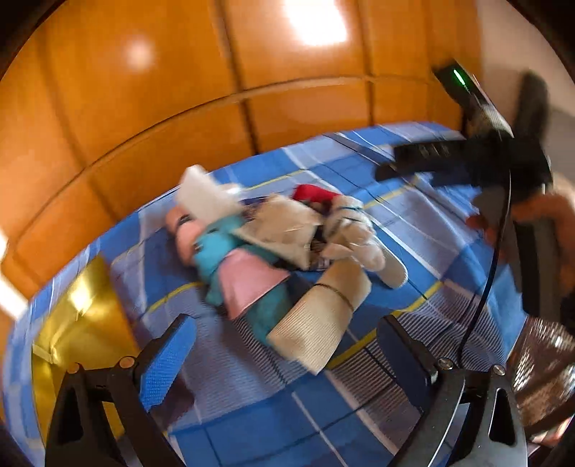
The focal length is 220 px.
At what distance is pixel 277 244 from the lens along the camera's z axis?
0.680 feet

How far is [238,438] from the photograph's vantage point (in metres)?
0.130

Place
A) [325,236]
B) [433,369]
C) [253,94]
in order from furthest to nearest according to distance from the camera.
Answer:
[253,94] > [325,236] > [433,369]

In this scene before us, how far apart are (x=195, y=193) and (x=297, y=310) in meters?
0.197

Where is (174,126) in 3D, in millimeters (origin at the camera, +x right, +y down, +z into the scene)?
(-226, -251, 354)

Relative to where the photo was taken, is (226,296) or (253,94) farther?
(253,94)

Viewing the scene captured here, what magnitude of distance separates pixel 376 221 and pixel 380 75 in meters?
0.528

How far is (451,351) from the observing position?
0.458 ft

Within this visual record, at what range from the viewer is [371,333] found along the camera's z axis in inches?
7.00

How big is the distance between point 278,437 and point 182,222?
273 millimetres

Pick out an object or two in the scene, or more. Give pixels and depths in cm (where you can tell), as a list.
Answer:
- white knit gloves (359,240): 20.6 cm
- pink dress (237,266): 20.6 cm
- white block (201,194): 25.6 cm
- beige ribbed roll (318,322): 15.5 cm
- gold tin (79,316)
- bed (251,413): 14.6 cm

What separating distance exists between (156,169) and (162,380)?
0.454 metres

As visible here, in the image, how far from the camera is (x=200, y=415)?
0.145 meters

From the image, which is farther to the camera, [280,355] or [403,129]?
[403,129]

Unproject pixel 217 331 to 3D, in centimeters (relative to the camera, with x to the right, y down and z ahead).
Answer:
(-6.8, 8.1, 20.4)

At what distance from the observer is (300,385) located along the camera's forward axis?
6.20 inches

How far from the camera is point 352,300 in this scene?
17.3cm

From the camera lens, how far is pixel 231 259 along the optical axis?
208 mm
